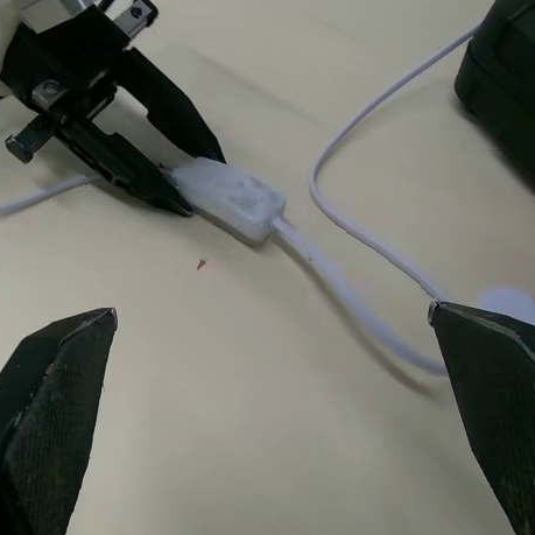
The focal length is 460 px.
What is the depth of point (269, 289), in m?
0.21
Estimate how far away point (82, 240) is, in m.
0.22
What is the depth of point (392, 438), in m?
0.17
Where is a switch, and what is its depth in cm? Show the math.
Position in the image: (229, 195)
Opposite edges: (207, 218), (238, 169)
Span in pixels = √((238 - 207)² + (218 - 169)²) = 58 px
Real span ≈ 3.0 cm
Depth = focal length · real span / span in pixels = 460 · 3.0 / 58 = 23.8 cm
